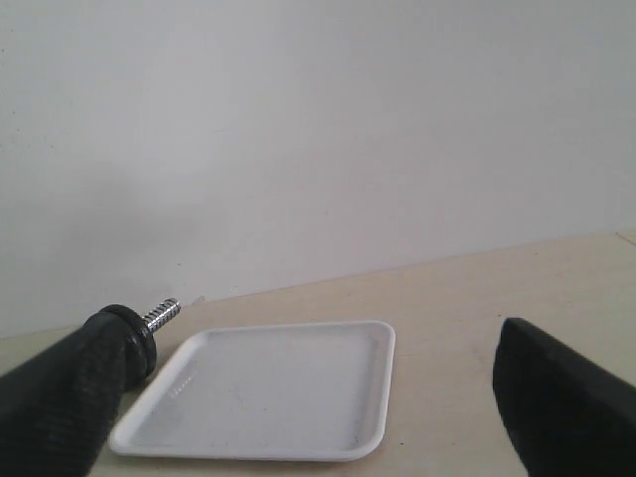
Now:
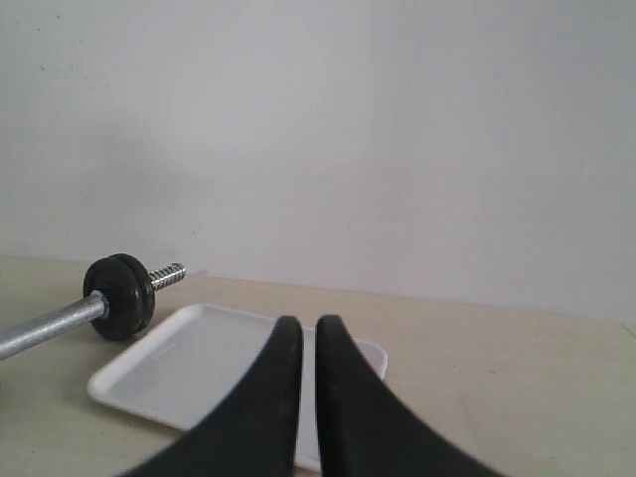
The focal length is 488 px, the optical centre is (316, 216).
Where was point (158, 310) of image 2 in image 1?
[163, 349]
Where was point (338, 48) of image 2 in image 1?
[263, 45]
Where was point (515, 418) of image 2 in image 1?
hidden
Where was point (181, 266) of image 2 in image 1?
[174, 301]
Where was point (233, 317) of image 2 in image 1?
[237, 335]
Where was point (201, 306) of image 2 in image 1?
[205, 333]
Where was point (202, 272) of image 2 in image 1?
[199, 300]
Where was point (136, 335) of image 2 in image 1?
[147, 379]
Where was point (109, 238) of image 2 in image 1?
[99, 292]
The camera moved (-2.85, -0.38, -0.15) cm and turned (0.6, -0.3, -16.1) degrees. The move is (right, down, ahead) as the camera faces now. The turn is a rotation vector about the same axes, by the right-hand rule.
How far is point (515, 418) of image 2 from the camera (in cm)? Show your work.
Same point in image 1: hidden, so can't triangulate
Estimated depth ~ 47.0 cm
